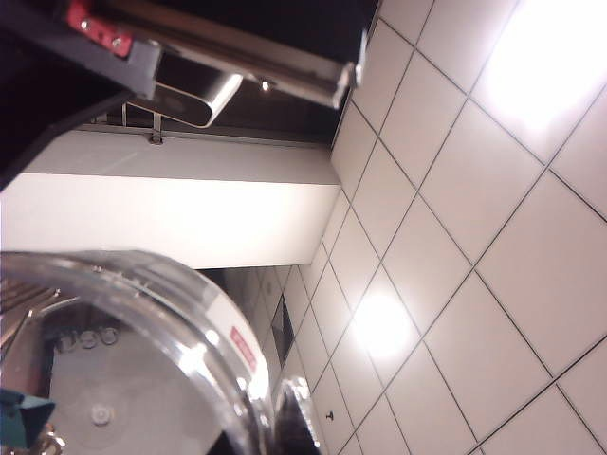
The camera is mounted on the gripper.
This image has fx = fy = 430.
<question>I need the actual distance from pixel <261, 181> to pixel <534, 216>, not the on-screen one. A rough figure will do. Tell me briefly.</question>
<answer>I get 6 feet.</answer>
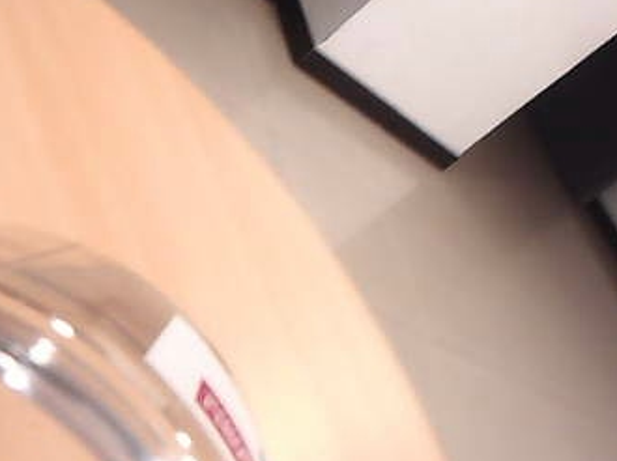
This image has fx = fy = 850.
<question>I need the actual distance from pixel <359, 116> to pixel <545, 133>, not the on-screen one. A rough figure will do. Tell me briefly.</question>
<answer>I get 9 feet.</answer>
